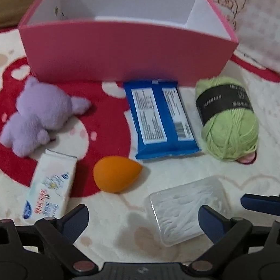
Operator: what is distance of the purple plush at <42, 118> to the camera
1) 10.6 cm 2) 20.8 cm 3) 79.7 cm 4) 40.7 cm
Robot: 2
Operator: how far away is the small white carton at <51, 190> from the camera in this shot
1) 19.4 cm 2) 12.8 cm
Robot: 1
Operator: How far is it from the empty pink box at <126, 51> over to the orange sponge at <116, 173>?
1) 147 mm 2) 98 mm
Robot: 1
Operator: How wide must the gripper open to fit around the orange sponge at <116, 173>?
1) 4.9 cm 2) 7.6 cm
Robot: 1
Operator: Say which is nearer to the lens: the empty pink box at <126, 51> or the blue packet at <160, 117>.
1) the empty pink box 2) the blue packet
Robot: 1
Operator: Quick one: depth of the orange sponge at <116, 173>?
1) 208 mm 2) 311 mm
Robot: 1
